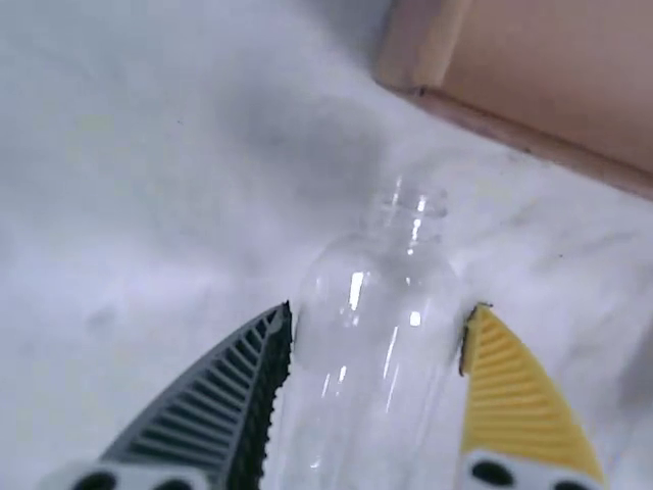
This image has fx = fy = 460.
Compute the depth of pixel (570, 286) in camera coordinates. Round it. Write numbers in words. Answer: fifteen centimetres
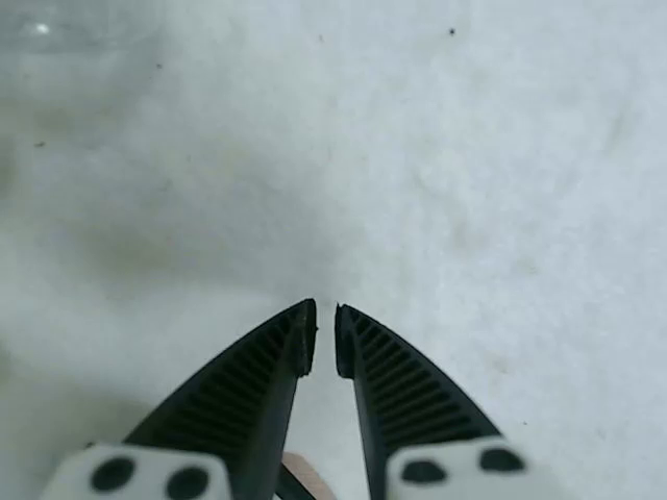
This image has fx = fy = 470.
Compute the depth of pixel (17, 279) in camera coordinates. Round it. Write numbers in words. Answer: fourteen centimetres
